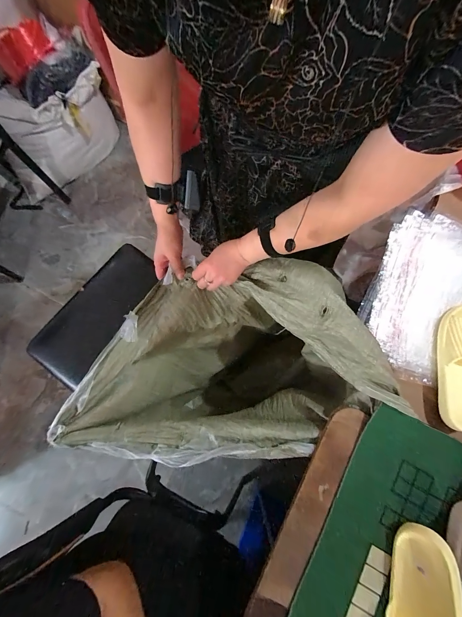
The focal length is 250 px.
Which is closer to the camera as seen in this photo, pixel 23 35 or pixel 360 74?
pixel 360 74

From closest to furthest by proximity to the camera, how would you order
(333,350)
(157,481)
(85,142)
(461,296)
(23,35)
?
(333,350) → (461,296) → (157,481) → (23,35) → (85,142)

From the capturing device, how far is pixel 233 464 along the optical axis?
112.4 centimetres

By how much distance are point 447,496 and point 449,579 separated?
11.4 cm

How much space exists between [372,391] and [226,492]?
36.17 inches

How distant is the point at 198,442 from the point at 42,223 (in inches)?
68.10

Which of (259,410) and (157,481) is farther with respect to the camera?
(157,481)

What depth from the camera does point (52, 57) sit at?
1.257m

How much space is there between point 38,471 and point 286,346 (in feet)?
4.078

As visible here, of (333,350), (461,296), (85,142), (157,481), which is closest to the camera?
(333,350)

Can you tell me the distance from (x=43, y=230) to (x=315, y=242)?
177.4 centimetres

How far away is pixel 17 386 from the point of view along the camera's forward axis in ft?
4.009

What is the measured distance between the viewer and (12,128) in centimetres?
126.5

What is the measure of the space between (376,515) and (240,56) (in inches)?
26.83

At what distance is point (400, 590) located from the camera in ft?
1.296

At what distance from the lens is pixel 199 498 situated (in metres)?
1.048

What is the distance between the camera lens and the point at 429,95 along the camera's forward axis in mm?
187

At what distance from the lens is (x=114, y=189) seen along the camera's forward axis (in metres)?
1.599

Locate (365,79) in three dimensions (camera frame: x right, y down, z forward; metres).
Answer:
(0.100, -0.169, 0.185)

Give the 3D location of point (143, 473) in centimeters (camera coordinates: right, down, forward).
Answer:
(-38.6, 72.7, 110.4)

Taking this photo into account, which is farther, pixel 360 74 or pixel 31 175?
pixel 31 175

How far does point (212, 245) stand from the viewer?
87.8 cm

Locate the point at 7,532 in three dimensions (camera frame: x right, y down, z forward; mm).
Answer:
(-927, 928, 1036)
